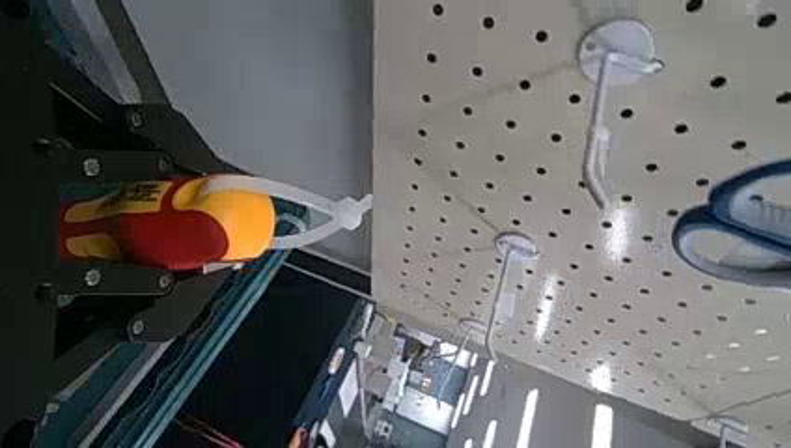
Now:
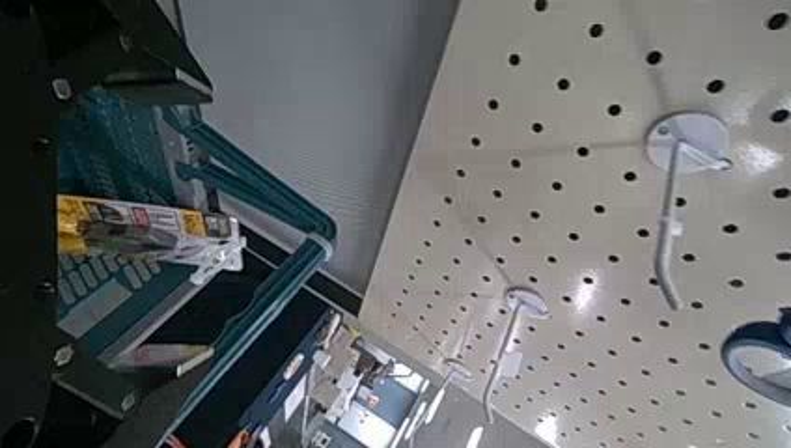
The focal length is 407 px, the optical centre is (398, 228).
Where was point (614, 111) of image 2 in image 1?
[542, 37]
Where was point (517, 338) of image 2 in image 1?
[519, 284]
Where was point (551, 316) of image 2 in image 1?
[543, 255]
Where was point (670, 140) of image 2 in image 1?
[600, 54]
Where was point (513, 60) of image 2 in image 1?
[438, 10]
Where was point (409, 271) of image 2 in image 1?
[404, 240]
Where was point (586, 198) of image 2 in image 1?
[541, 130]
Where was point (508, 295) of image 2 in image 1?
[498, 243]
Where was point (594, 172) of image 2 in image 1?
[540, 103]
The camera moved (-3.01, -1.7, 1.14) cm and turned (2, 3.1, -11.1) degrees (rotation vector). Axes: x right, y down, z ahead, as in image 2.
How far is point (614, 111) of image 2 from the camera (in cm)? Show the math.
In image 1: (542, 37)
Lens distortion: small
With the camera's turn undone = (542, 37) rotated by (-2, -3.1, 11.1) degrees = (547, 85)
Parallax in x = 547 - 614 = -67 px
Pixels from centre = 547 - 398 = 149 px
Depth = (focal length · move right - pixels from centre · move ahead) / parallax = (407 · (-3.01) - 149 · 1.14) / (-67) = (-1225.07 - 169.86) / (-67) = -1394.93 / (-67) = 20.8 cm
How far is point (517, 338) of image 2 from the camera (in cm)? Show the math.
In image 1: (519, 284)
Lens distortion: small
With the camera's turn undone = (519, 284) rotated by (-2, -3.1, 11.1) degrees = (482, 318)
Parallax in x = 482 - 517 = -35 px
Pixels from centre = 482 - 398 = 84 px
Depth = (focal length · move right - pixels from centre · move ahead) / parallax = (407 · (-3.01) - 84 · 1.14) / (-35) = (-1225.07 - 95.76) / (-35) = -1320.83 / (-35) = 37.7 cm
